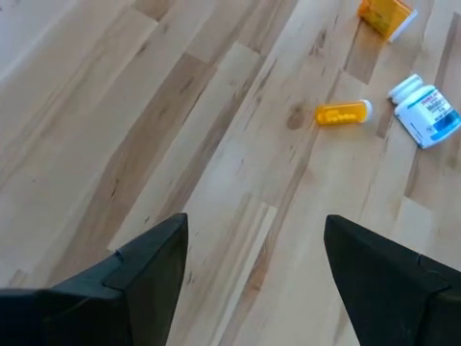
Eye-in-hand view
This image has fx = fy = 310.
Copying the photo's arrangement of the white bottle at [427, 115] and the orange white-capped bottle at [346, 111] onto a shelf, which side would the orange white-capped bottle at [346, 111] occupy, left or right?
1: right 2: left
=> 2
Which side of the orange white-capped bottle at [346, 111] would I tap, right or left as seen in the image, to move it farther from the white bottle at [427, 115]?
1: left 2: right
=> 2
